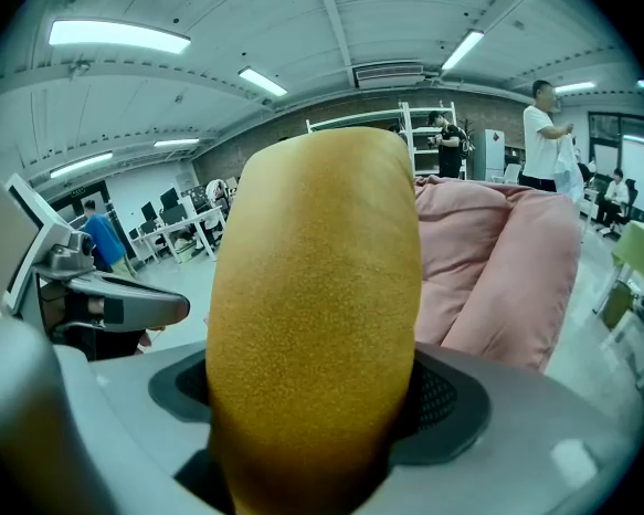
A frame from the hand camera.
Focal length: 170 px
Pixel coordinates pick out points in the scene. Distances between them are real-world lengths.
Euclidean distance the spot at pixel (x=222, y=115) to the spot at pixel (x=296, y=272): 5.03 meters
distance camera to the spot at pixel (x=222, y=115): 2.90 meters
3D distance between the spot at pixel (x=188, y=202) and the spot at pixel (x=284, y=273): 2.79 meters
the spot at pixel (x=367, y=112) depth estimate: 3.01 meters
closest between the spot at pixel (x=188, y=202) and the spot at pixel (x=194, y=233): The spot at pixel (x=188, y=202)
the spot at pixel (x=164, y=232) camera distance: 2.31 meters
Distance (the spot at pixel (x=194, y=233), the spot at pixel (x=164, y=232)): 0.59 meters
